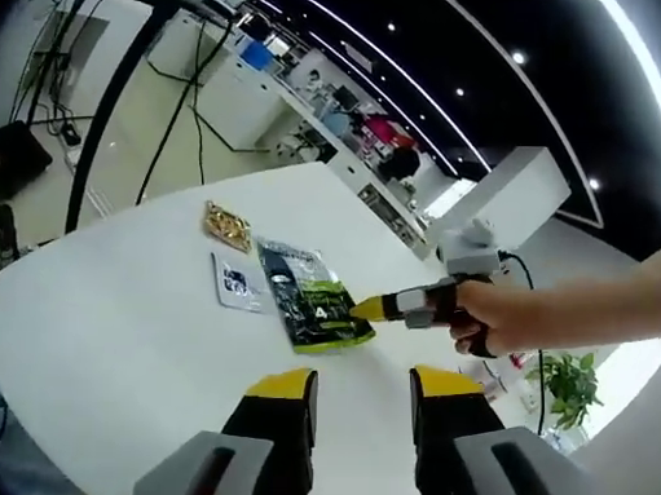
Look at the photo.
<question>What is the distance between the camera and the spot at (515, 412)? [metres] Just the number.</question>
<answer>0.598</answer>
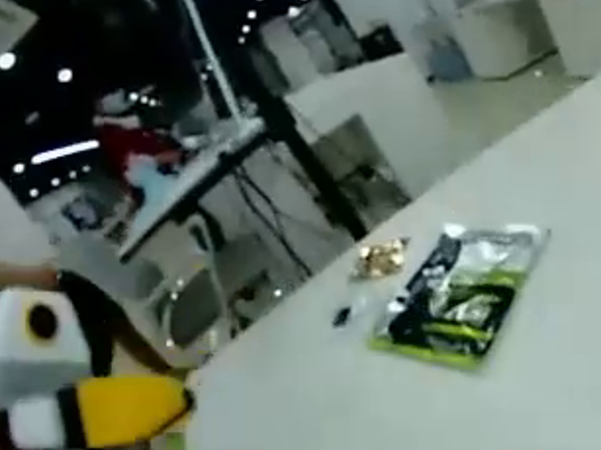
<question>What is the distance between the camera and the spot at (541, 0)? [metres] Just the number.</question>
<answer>2.146</answer>
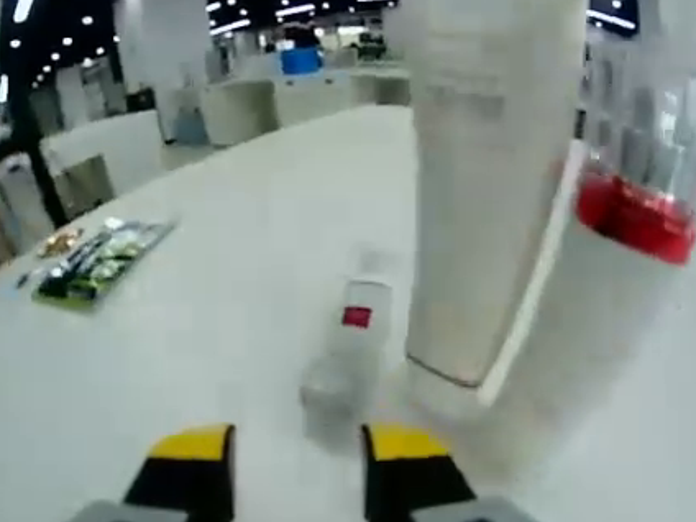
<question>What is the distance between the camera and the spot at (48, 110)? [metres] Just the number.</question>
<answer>3.210</answer>
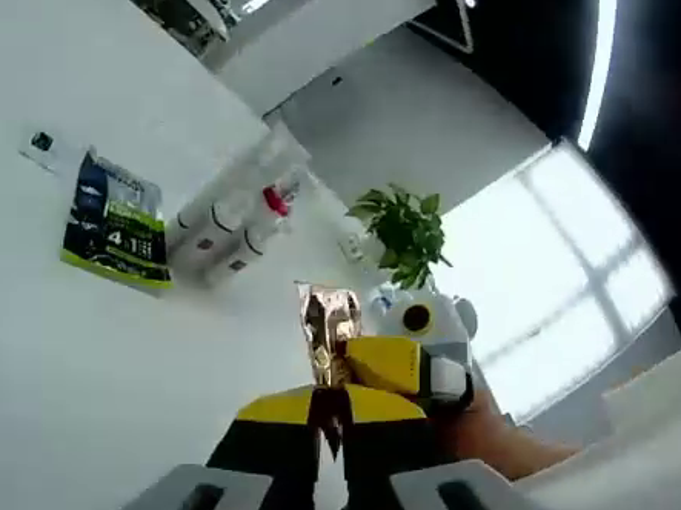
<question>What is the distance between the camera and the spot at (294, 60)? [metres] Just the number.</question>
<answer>2.447</answer>
